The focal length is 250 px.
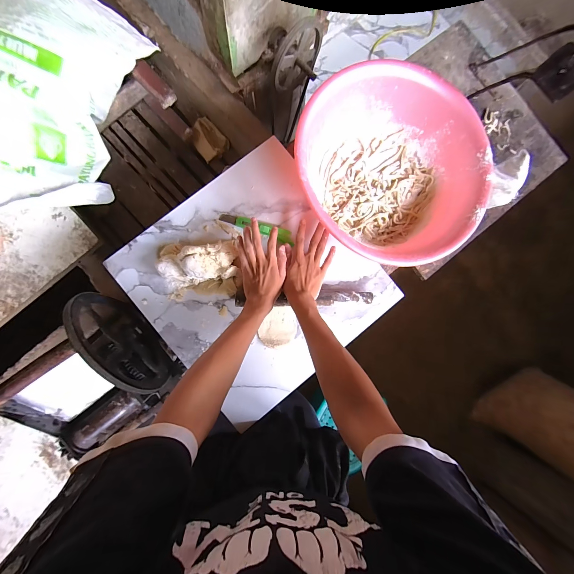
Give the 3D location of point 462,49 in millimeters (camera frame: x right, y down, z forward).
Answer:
(460, -624, 668)

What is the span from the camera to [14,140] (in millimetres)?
662

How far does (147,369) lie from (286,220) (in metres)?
0.463

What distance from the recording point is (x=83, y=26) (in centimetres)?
65.0

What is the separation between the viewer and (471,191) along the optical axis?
21.86 inches

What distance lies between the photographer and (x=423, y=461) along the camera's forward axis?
262 mm

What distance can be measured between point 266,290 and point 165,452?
316 mm

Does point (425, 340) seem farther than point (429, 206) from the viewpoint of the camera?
Yes

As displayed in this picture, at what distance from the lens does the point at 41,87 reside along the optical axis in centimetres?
62.0

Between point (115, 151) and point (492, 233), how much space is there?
1.870m

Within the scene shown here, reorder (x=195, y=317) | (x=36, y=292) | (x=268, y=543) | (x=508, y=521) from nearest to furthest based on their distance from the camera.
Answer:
(x=268, y=543)
(x=195, y=317)
(x=36, y=292)
(x=508, y=521)

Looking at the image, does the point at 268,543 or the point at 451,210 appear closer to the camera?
the point at 268,543

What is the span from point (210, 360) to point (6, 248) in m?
0.832

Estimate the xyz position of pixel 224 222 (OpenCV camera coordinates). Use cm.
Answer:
(-14.3, -14.7, 58.4)

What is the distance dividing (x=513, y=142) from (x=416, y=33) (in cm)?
151.8

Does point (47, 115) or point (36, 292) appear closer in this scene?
point (47, 115)

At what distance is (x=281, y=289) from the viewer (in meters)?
0.537

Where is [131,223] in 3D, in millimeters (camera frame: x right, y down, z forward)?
(-568, -231, 931)

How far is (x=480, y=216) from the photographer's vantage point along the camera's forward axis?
1.734 ft

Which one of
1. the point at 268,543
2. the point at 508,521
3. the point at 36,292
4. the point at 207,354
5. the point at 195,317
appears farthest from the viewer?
the point at 508,521

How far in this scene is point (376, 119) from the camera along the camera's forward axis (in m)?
0.606

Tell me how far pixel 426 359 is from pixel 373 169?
123.0cm

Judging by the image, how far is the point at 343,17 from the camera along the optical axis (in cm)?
147.6
